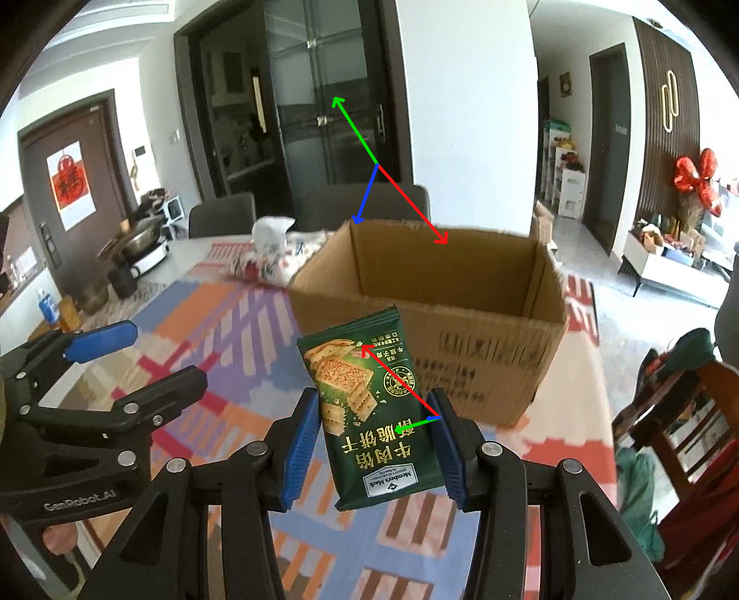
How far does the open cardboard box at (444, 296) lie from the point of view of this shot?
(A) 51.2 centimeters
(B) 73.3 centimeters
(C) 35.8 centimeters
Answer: C
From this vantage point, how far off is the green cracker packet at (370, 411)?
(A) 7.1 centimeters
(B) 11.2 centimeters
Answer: B
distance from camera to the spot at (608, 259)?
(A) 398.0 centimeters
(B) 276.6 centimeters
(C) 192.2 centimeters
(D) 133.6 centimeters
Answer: C
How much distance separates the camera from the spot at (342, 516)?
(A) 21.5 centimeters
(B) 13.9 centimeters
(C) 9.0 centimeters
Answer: A
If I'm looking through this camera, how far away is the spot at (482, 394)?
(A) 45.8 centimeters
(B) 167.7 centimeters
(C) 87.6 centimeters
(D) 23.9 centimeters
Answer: D
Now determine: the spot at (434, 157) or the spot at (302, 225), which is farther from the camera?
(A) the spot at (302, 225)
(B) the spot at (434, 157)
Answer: B
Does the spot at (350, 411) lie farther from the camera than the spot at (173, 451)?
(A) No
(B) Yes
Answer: A
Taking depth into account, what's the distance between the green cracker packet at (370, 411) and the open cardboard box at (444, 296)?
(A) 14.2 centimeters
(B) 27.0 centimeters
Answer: B
